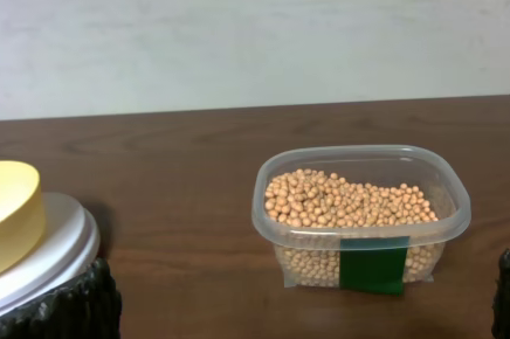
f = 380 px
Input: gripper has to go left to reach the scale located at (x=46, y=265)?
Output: Yes.
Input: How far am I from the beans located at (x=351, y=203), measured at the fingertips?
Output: The beans located at (x=351, y=203) are 21.1cm away.
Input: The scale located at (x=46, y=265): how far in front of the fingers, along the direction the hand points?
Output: About 15.6cm.
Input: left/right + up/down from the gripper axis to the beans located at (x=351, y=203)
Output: You'd move 4.0cm right and 8.3cm down.
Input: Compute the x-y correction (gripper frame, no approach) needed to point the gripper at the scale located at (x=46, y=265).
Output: You'd move 19.5cm left and 11.9cm down.
